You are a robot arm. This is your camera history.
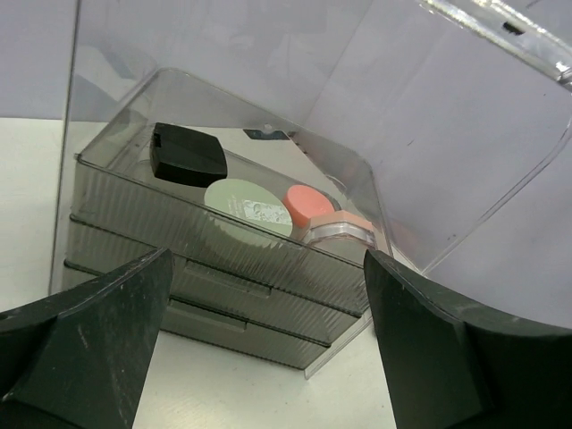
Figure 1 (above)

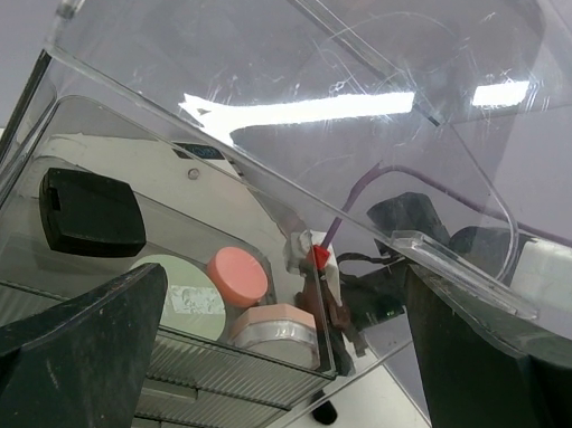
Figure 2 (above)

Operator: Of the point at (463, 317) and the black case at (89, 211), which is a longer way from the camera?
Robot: black case at (89, 211)
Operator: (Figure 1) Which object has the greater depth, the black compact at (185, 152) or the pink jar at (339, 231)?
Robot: black compact
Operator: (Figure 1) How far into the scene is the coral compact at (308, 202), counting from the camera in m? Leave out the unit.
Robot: 0.352
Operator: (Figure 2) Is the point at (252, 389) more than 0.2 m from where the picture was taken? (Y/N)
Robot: Y.
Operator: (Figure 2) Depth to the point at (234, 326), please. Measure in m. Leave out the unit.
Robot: 0.315
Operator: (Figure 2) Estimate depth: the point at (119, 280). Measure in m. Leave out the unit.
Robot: 0.122
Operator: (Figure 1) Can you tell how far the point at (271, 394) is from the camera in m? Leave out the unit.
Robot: 0.327
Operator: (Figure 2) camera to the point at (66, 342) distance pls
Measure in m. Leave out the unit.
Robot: 0.089
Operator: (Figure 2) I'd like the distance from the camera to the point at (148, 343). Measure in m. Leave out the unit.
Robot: 0.136
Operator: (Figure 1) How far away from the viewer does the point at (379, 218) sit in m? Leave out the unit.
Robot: 0.304
